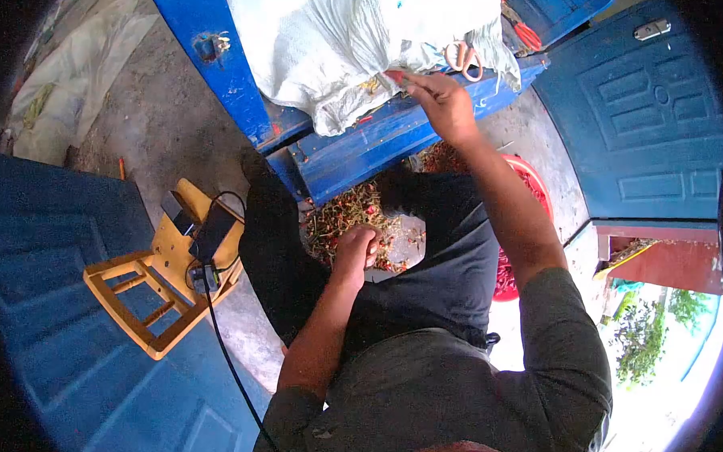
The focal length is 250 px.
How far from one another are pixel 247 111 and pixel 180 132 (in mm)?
865

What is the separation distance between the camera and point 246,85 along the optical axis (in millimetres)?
184

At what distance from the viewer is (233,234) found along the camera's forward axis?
0.59 meters

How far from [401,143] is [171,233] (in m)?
0.67

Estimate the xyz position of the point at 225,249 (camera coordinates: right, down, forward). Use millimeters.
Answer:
(-361, 63, 582)

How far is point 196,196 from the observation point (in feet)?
1.86

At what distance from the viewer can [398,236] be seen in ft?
3.25

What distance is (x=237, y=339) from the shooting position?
87.8cm

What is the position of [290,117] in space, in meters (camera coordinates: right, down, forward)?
(-0.114, -0.174, 0.355)

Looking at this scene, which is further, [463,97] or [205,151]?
[205,151]

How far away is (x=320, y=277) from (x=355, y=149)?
0.27 m

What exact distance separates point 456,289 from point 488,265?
96 mm

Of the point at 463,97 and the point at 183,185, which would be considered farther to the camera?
the point at 183,185

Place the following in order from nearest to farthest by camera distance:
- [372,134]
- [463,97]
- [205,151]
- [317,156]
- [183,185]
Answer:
1. [463,97]
2. [317,156]
3. [372,134]
4. [183,185]
5. [205,151]

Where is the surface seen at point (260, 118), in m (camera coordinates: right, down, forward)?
(-0.122, -0.130, 0.259)

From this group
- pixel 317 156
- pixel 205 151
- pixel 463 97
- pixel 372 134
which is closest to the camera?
pixel 463 97

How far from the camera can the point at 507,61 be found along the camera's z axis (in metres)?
0.41

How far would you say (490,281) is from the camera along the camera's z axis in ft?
1.60

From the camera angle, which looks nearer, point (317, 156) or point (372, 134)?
point (317, 156)

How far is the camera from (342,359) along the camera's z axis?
41.0 cm

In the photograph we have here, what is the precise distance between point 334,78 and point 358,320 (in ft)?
1.36

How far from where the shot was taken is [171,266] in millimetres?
536

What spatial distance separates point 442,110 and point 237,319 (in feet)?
3.25
